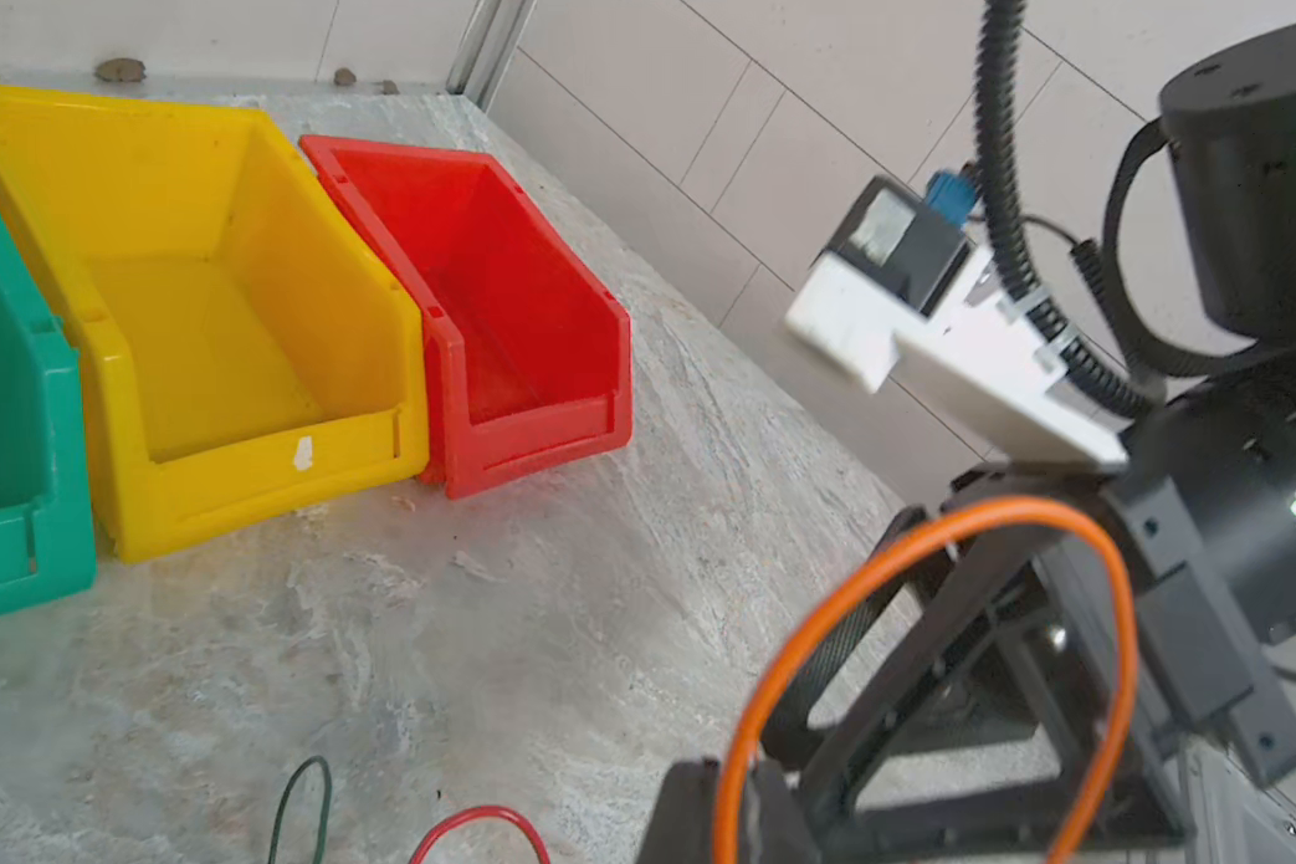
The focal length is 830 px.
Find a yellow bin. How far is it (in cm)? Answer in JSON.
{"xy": [240, 322], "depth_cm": 39.9}
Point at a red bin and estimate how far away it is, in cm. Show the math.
Location: (531, 337)
Edge pixels: (434, 149), (551, 465)
Apparent size = √((551 - 434)² + (465 - 149)²) = 337 px
Real size ≈ 17.8 cm
Depth = focal length × real size / apparent size = 830 × 17.8 / 337 = 43.8 cm
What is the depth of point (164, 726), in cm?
26.4
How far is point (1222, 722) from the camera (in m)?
0.174
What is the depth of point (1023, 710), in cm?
19.7
